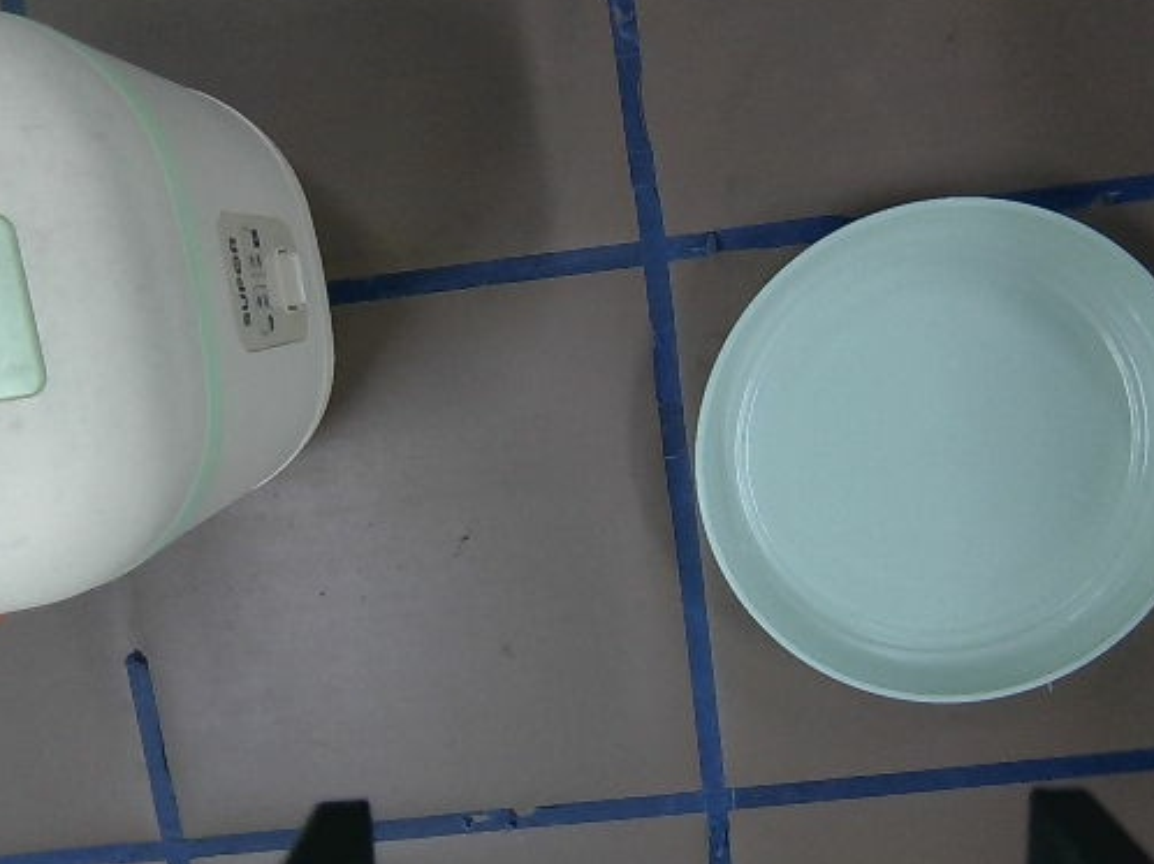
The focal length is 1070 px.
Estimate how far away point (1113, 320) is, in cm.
41.9
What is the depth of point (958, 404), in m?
0.433
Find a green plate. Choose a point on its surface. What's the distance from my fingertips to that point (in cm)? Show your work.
Where the fingertips would meet: pixel (695, 824), depth ≈ 16.0 cm
Green plate: pixel (958, 429), depth ≈ 43.5 cm
Ahead = object depth - fingertip depth = 43.5 - 16.0 = 27.5 cm
Right of the fingertips ≈ 12.5 cm
Down from the fingertips ≈ -5.7 cm
Straight-line distance = sqrt(ahead^2 + right^2 + down^2) = sqrt(27.5^2 + 12.5^2 + (-5.7)^2) = 30.7 cm
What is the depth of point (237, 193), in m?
0.337
